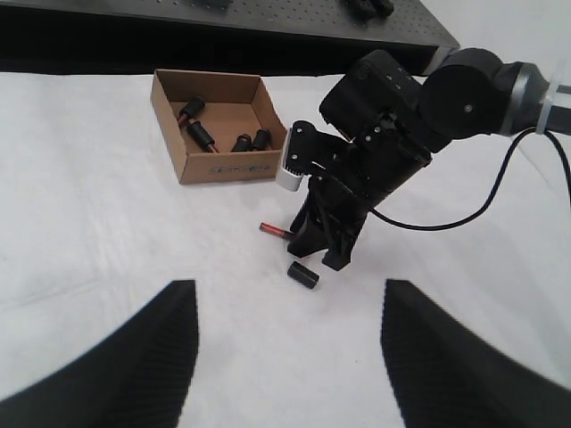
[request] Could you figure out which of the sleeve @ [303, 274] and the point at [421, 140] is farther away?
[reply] sleeve @ [303, 274]
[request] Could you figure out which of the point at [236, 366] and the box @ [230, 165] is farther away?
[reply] box @ [230, 165]
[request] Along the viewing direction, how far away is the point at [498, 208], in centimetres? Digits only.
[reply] 72.4
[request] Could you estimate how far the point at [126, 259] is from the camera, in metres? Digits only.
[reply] 0.443
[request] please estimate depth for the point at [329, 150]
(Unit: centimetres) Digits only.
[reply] 41.0
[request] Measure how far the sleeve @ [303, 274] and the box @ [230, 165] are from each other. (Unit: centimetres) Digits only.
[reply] 15.4
